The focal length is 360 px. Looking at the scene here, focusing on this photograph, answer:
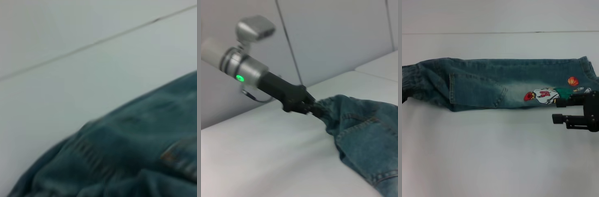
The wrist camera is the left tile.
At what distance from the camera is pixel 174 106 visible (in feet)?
1.280

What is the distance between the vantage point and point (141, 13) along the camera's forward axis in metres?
0.569

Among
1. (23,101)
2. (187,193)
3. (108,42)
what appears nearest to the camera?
(187,193)

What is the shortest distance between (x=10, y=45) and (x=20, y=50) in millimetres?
19

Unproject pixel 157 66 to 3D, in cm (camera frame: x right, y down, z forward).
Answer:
(7.1, -3.9, 45.6)

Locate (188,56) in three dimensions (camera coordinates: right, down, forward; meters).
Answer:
(0.112, -0.052, 0.480)

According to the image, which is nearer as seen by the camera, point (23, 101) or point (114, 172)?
point (114, 172)

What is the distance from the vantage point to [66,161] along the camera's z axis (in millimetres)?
306

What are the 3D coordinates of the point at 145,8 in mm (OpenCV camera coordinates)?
(71, -139, 584)

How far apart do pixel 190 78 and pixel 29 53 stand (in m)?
0.193

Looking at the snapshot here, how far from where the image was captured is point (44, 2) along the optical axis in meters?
0.569

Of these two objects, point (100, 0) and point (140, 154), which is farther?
point (100, 0)

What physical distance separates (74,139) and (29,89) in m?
0.094

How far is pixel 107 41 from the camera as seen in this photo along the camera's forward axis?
1.615ft

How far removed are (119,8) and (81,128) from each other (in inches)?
11.17

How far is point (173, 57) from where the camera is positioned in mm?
477

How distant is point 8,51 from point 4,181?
0.205m

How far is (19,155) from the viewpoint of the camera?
316 mm

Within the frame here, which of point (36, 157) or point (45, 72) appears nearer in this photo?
point (36, 157)

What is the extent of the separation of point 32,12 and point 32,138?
0.858 feet

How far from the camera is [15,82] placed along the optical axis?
0.400 meters

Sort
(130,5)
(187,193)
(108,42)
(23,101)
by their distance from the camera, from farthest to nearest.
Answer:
(130,5) > (108,42) > (23,101) > (187,193)

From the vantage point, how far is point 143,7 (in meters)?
0.585
